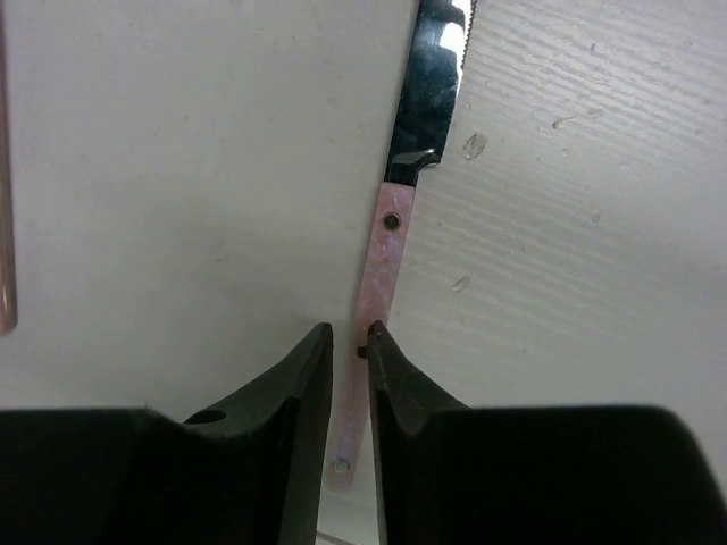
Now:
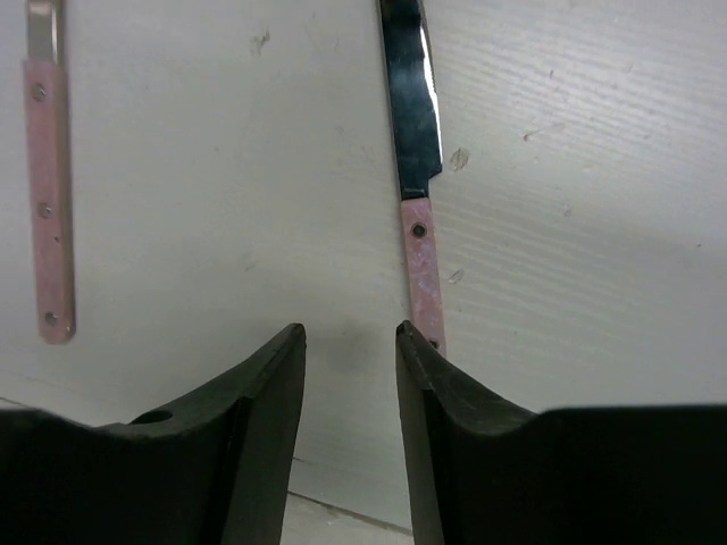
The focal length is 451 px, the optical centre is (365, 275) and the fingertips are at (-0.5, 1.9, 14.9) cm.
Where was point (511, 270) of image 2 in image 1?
[525, 281]
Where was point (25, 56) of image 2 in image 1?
out of view
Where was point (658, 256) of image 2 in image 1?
[696, 273]
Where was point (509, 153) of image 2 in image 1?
[533, 143]
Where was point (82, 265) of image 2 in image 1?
[25, 243]
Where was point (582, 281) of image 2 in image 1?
[606, 297]
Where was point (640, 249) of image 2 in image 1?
[676, 264]
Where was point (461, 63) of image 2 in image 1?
[485, 28]
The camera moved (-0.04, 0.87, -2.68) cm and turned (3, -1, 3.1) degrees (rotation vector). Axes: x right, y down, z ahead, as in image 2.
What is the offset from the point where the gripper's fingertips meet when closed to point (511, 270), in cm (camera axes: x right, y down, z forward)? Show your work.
Same point in image 1: (525, 281)
Lens distortion: small
Corrected for the turn = (525, 281) rotated by (-3, 1, -3.1) degrees = (535, 296)
Shift in y = 296 - 270 = 26 px
Pixels from centre = 296 - 275 = 21 px
Depth = (focal length * move down - pixels from centre * move ahead) / shift = (451 * 0.87 - 21 * (-2.68)) / 26 = (392.37 - (-56.28)) / 26 = 448.65 / 26 = 17.3 cm
Right of the camera = (x - centre x) * depth / focal length = (511 - 365) * 17.3 / 451 = 5.6 cm
Down from the camera = (y - centre y) * depth / focal length = (270 - 275) * 17.3 / 451 = -0.2 cm
From the fingertips = (right, down, depth) - fingertips = (5.6, -0.2, 17.3) - (-0.5, 1.9, 14.9) = (6.1, -2.1, 2.4) cm
Would closing now pinch that exact spot? no
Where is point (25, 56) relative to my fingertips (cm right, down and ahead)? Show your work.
Same point in image 1: out of view, so can't triangulate
Depth by eye: about 18.3 cm
Right of the camera: about -14.0 cm
Down from the camera: about -9.0 cm
From the fingertips = (right, down, depth) - fingertips = (-14.0, -9.0, 18.3) - (-0.5, 1.9, 14.9) = (-13.5, -10.9, 3.4) cm
Would closing now pinch that exact spot? no
